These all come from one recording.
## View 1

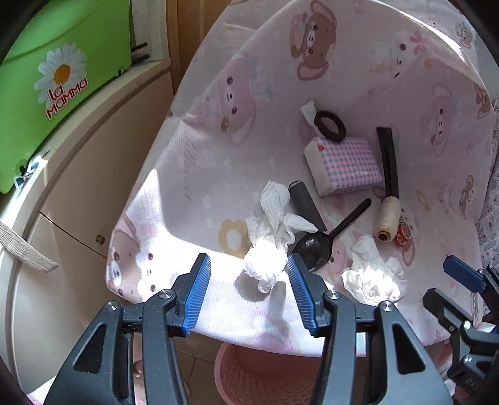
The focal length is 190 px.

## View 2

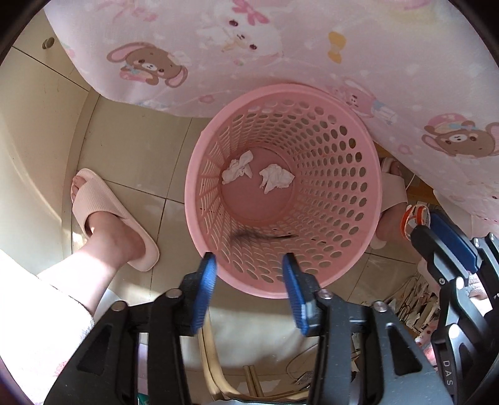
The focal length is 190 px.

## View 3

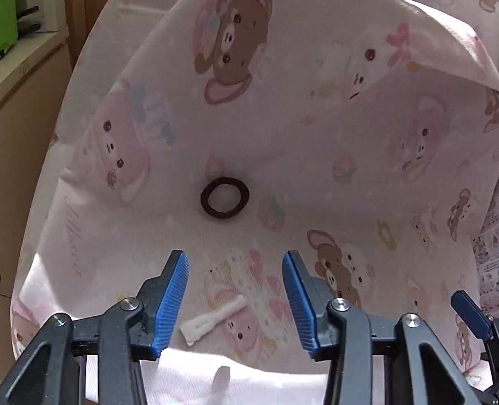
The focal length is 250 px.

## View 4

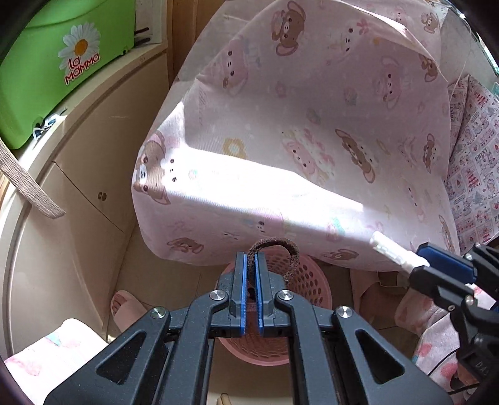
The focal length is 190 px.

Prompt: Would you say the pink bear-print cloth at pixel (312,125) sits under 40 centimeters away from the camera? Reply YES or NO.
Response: YES

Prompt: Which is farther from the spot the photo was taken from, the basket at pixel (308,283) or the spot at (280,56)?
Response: The basket at pixel (308,283)

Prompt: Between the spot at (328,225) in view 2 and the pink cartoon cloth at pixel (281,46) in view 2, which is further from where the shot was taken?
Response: The spot at (328,225) in view 2

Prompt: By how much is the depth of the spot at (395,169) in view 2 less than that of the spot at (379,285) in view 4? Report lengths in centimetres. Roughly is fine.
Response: 8 centimeters

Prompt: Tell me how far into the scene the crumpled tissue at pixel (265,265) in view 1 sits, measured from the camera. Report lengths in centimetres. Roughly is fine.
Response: 12 centimeters

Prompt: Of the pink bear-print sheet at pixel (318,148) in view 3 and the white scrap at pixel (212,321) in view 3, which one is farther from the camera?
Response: The pink bear-print sheet

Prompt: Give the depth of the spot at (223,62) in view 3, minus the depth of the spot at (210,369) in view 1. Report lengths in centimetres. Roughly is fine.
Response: -23 centimeters

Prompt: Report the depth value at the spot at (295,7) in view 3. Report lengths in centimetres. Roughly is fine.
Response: 12 centimeters

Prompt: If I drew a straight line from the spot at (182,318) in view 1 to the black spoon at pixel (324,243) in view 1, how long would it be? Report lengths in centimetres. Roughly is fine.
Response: 11 centimeters

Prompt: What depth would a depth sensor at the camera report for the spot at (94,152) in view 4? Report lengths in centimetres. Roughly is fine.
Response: 28 centimeters

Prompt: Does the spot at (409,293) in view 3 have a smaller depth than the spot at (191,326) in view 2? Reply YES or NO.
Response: NO

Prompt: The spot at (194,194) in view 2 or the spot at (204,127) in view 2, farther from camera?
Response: The spot at (204,127) in view 2

